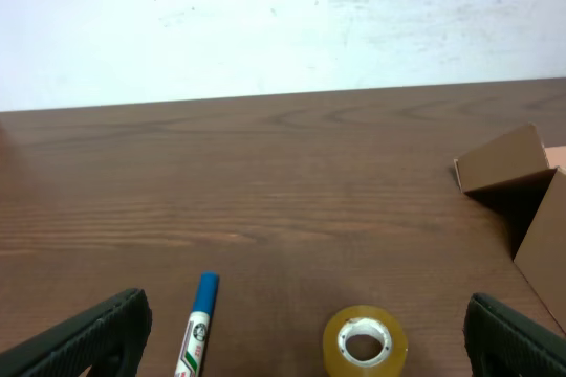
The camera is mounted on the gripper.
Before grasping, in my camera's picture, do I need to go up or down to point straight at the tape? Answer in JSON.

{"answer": "down"}

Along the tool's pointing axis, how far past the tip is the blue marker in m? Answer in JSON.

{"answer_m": 0.126}

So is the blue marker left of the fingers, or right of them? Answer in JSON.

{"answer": "left"}

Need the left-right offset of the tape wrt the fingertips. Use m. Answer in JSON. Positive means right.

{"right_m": 0.042}

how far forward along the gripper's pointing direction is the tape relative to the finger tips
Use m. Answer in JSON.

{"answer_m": 0.103}

